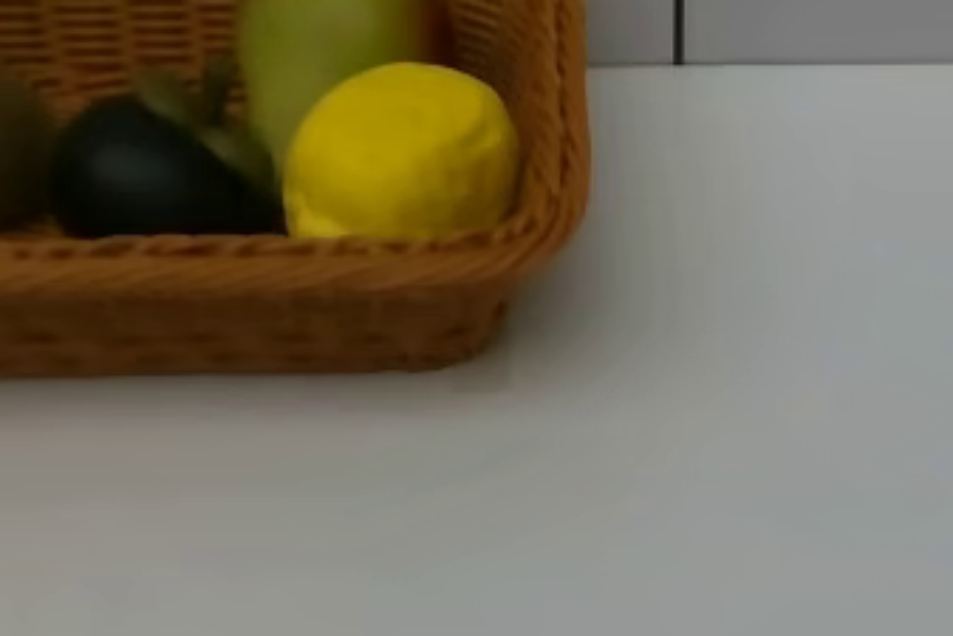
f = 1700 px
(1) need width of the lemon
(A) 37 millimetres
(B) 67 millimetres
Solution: B
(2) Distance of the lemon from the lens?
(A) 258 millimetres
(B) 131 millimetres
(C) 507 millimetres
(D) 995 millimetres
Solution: C
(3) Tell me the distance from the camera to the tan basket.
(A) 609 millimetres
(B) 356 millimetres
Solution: A
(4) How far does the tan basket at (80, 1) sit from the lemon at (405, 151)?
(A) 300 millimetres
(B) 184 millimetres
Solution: B
